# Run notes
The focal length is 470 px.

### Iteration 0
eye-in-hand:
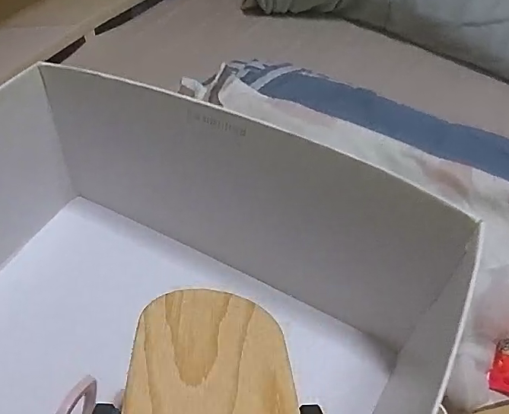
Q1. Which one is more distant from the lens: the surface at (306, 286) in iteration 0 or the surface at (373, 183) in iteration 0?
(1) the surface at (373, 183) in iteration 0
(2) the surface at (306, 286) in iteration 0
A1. 2

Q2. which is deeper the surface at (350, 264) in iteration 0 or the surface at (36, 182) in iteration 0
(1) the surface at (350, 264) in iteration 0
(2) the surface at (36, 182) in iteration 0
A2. 2


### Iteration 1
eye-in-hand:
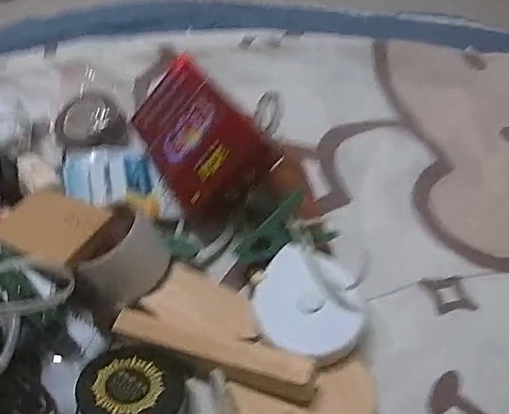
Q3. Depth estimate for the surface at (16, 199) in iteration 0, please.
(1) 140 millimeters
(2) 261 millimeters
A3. 2

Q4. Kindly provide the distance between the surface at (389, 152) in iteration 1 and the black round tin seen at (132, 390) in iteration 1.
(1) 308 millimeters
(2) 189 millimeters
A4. 2


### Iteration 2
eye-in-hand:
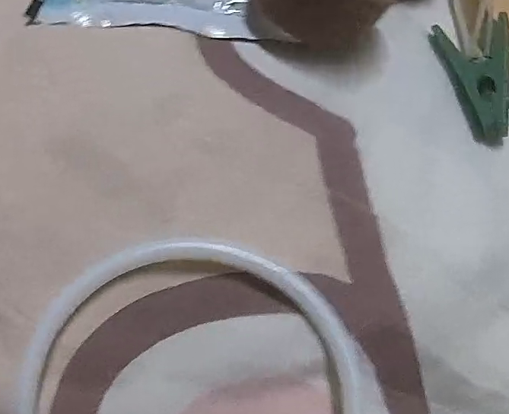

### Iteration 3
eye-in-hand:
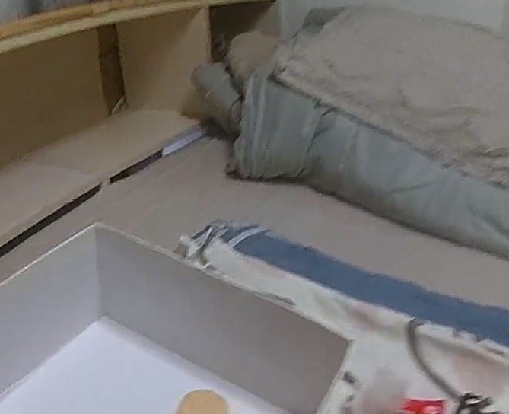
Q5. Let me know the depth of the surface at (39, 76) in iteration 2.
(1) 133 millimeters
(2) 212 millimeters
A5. 1


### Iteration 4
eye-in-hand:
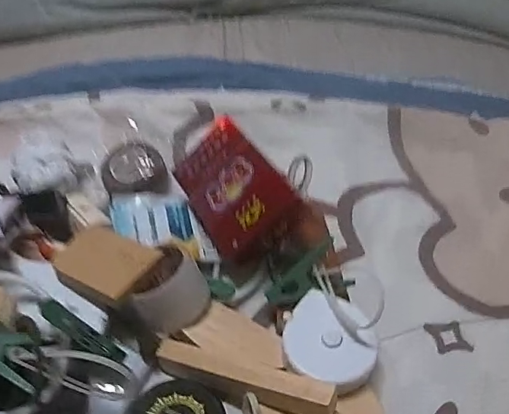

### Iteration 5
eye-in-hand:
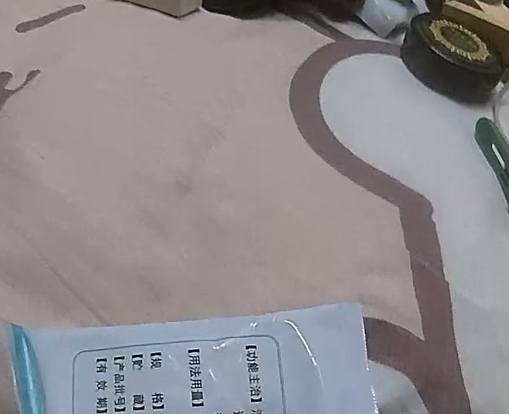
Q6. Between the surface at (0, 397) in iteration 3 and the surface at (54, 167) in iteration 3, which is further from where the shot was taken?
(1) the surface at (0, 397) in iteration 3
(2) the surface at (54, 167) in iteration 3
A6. 2

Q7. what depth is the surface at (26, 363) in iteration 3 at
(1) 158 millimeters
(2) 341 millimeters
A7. 2

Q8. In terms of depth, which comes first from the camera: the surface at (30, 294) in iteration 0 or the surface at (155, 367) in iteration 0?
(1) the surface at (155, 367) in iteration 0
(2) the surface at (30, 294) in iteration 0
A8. 1

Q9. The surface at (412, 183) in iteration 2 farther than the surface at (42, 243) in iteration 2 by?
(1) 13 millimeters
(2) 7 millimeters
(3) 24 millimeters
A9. 3

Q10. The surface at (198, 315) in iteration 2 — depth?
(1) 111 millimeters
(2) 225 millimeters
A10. 1

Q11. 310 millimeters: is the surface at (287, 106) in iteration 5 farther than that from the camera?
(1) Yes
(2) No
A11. 2

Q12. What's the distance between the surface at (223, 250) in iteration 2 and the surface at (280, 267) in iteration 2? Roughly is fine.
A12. 15 millimeters.

